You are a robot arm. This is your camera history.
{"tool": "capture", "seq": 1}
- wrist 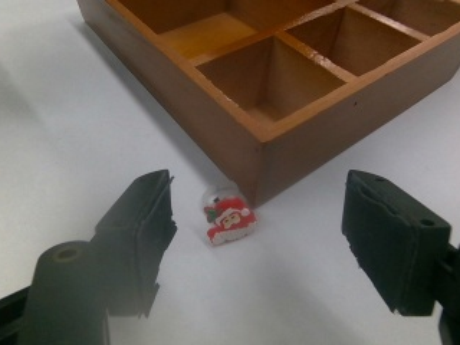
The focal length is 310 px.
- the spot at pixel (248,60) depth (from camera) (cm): 18
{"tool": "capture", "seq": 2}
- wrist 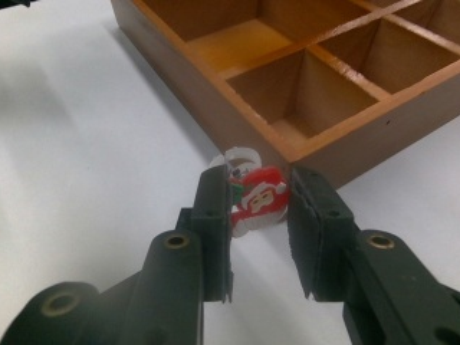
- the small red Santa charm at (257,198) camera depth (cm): 8
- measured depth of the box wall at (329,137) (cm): 13
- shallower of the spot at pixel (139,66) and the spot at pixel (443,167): spot at pixel (443,167)
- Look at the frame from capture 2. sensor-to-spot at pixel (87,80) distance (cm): 26
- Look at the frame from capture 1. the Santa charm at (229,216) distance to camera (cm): 14
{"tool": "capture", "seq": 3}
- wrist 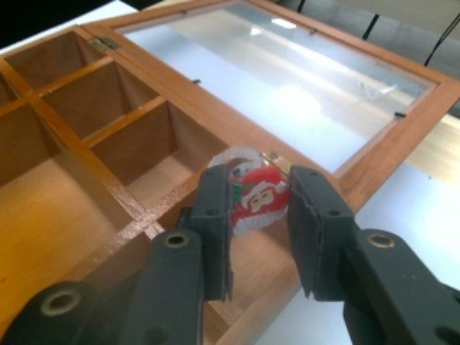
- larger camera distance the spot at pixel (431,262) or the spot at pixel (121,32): spot at pixel (121,32)
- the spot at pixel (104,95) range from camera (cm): 23
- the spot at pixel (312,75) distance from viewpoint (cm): 27
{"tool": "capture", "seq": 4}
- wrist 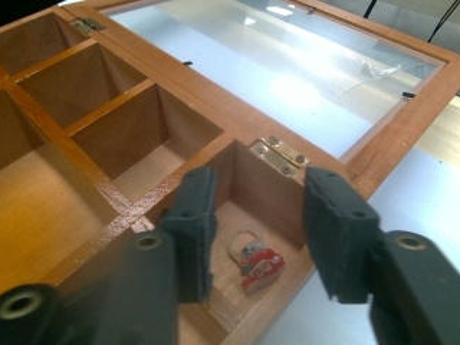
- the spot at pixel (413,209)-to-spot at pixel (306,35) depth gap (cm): 9
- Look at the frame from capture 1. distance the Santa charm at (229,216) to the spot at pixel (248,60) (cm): 9
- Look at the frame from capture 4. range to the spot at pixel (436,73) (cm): 22
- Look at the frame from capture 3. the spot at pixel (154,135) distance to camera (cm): 21
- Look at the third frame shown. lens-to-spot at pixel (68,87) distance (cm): 21
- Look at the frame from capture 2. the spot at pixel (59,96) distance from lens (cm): 24
